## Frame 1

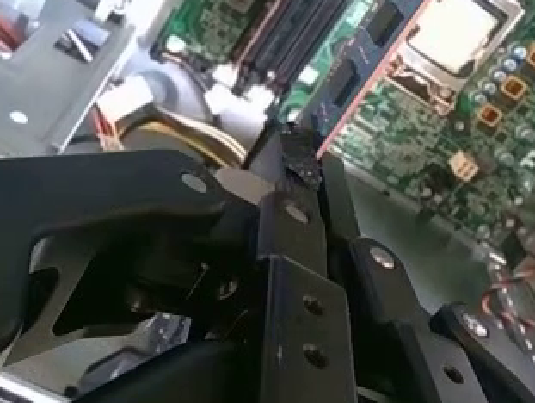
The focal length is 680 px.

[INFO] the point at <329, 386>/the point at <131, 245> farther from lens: the point at <131, 245>
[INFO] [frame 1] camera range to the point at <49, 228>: 8.5 centimetres
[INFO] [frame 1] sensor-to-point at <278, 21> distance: 32.7 centimetres
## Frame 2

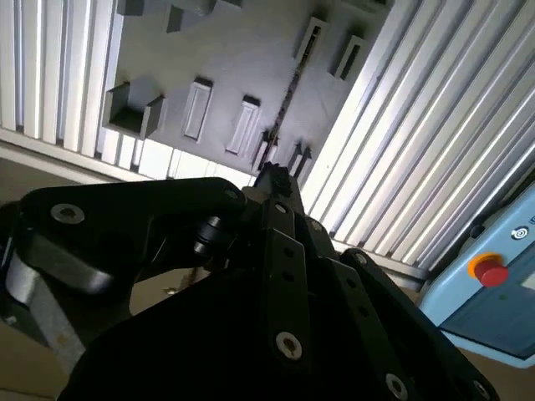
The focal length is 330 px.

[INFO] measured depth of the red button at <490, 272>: 34.0 centimetres
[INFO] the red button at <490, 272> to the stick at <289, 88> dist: 28.0 centimetres
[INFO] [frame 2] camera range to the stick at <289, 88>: 30.4 centimetres
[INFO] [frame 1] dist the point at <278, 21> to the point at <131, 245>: 24.5 centimetres
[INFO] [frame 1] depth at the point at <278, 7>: 32.2 centimetres
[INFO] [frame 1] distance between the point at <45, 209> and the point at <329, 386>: 4.2 centimetres
